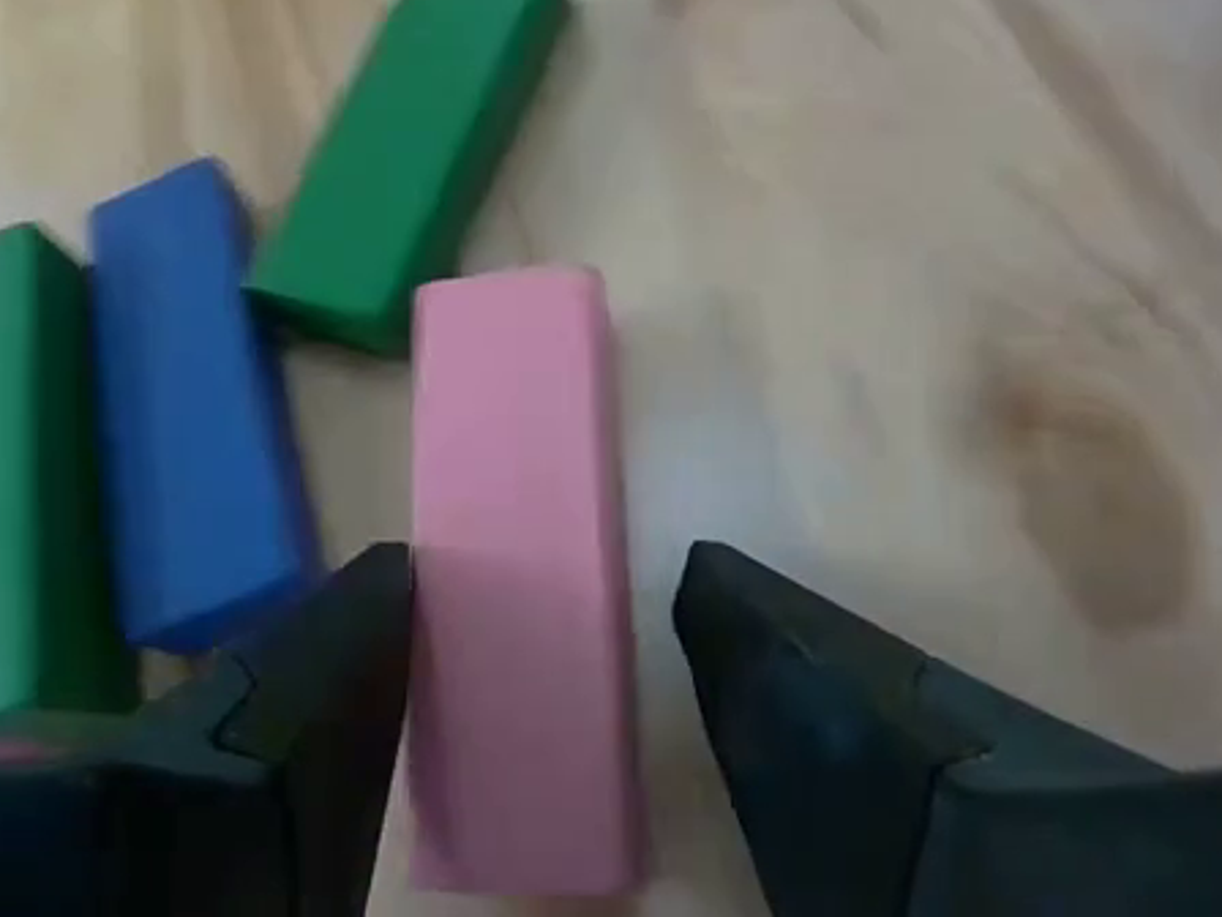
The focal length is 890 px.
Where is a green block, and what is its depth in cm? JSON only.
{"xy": [410, 148], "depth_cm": 12.6}
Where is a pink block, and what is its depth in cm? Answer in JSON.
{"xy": [519, 700], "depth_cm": 9.5}
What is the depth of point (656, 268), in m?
0.125
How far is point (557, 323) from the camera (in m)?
0.108
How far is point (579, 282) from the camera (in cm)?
10.9
